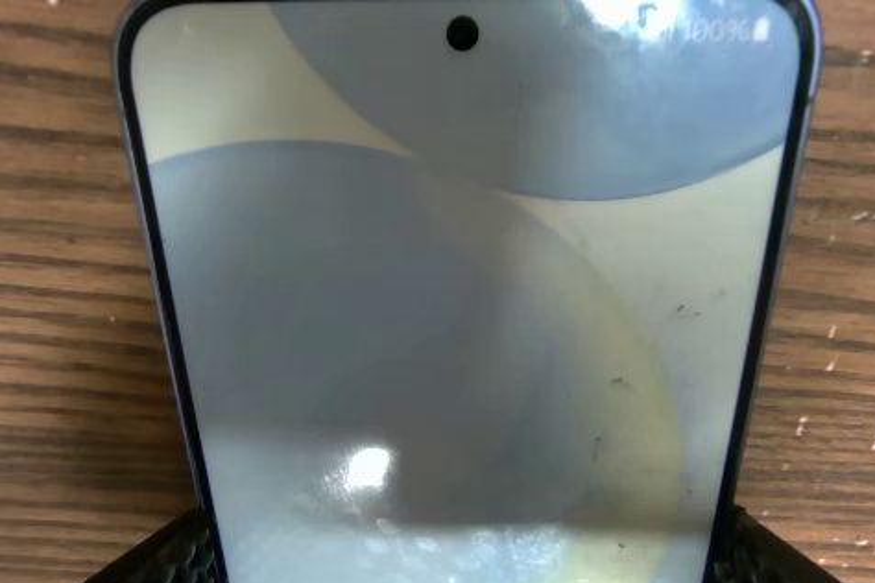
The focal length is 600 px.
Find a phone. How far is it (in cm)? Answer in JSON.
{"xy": [467, 183], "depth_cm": 6.9}
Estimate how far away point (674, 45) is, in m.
0.064
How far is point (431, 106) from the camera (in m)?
0.066
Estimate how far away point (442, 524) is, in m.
0.086
